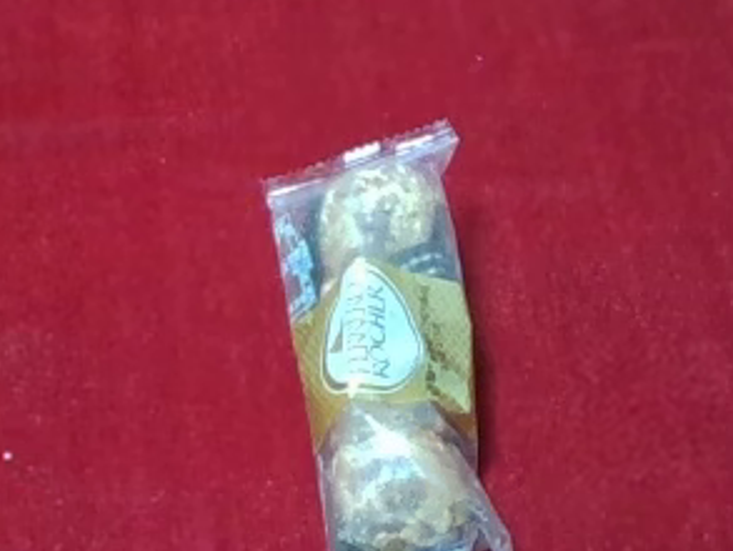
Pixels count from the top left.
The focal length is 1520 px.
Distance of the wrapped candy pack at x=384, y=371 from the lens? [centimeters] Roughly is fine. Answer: 39 cm.
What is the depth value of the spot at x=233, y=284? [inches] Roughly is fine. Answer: 17 in.
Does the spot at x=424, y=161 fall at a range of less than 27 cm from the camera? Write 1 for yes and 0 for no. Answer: 0
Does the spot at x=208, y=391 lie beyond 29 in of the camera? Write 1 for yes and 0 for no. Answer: 0
